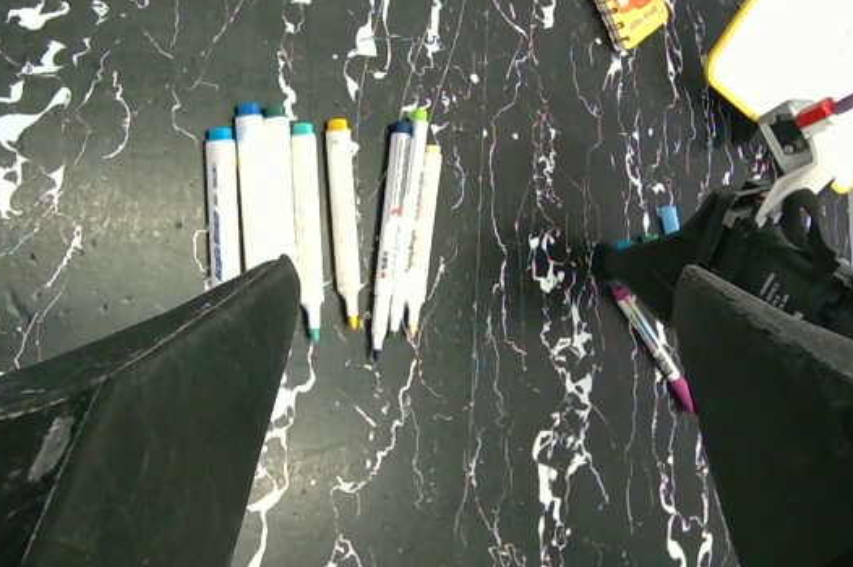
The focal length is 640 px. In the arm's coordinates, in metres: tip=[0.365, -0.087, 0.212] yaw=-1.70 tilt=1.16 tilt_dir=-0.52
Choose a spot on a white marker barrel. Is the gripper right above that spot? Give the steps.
White marker barrel: at (304, 141)
Where the gripper would land: (207, 280)
Error right in the picture ≈ 0.040 m
Error up in the picture ≈ 0.071 m
Picture right, in the arm's axes = (cos(yaw), sin(yaw)) = (cos(-1.70), sin(-1.70)) = (-0.129, -0.992)
Picture up, in the arm's axes = (-sin(yaw), cos(yaw)) = (0.992, -0.129)
Move = error right × picture right + error up × picture up = 0.040 × (-0.129, -0.992) + 0.071 × (0.992, -0.129) = (0.065, -0.049) m
Target = tip + move = (0.365, -0.087) + (0.065, -0.049) = (0.430, -0.136) m
Distance to move = √(0.065² + (-0.049)²) = 0.081 m
Lined up (within 0.02 m)? 0.081 ≥ 0.02, so no
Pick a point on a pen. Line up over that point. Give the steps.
Pen: at (401, 130)
Where the gripper would land: (207, 280)
Error right in the picture ≈ 0.100 m
Error up in the picture ≈ 0.087 m
Picture right, in the arm's axes = (cos(yaw), sin(yaw)) = (cos(-1.70), sin(-1.70)) = (-0.129, -0.992)
Picture up, in the arm's axes = (-sin(yaw), cos(yaw)) = (0.992, -0.129)
Move = error right × picture right + error up × picture up = 0.100 × (-0.129, -0.992) + 0.087 × (0.992, -0.129) = (0.073, -0.110) m
Target = tip + move = (0.365, -0.087) + (0.073, -0.110) = (0.438, -0.197) m
Distance to move = √(0.073² + (-0.110)²) = 0.132 m
Lined up before the move (within 0.02 m)? 0.132 ≥ 0.02, so no
